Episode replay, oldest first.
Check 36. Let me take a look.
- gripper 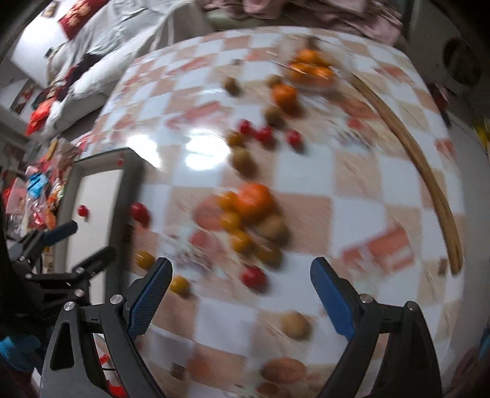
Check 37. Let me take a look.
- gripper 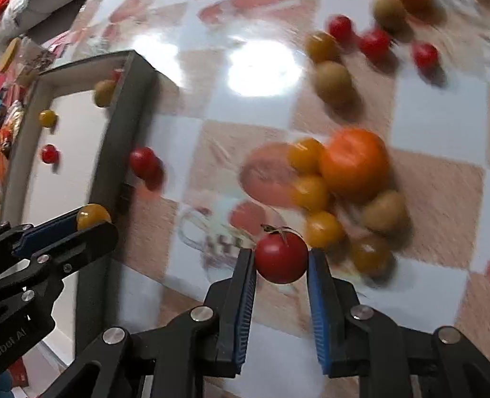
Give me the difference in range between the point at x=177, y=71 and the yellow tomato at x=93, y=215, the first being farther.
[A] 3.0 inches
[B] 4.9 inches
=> A
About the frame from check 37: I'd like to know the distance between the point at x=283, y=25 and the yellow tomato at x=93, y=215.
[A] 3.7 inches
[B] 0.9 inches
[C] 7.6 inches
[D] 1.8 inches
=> C
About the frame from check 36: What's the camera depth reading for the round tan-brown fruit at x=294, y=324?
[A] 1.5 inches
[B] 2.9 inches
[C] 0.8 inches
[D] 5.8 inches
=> D
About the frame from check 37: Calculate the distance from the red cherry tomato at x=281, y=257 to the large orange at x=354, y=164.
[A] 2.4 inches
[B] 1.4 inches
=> A
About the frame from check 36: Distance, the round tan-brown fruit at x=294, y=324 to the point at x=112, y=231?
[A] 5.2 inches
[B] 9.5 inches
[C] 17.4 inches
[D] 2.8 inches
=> B
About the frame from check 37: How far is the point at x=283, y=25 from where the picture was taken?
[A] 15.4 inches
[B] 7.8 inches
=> B
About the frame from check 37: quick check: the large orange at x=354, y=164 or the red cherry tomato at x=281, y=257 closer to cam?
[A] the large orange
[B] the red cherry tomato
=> B
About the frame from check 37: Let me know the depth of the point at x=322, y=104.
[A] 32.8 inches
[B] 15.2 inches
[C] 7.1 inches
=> C
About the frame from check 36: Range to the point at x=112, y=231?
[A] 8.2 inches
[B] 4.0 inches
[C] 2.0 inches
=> A
